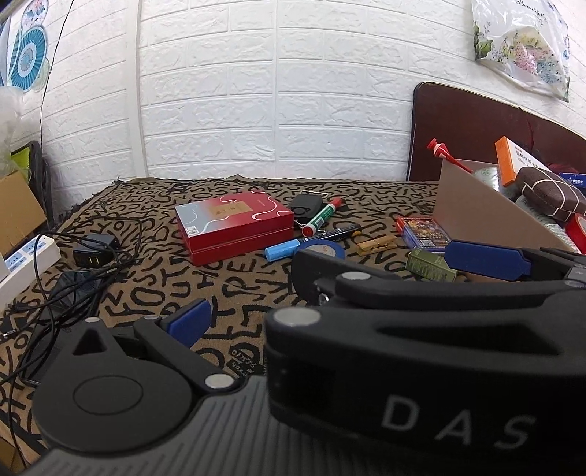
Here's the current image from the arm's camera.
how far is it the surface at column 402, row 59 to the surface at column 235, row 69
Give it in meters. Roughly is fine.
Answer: 0.37 meters
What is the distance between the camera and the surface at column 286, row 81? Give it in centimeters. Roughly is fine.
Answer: 51 centimeters
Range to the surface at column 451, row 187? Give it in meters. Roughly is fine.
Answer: 0.32 meters
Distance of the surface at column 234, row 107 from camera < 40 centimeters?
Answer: No
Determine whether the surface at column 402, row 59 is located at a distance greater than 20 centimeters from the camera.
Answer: Yes
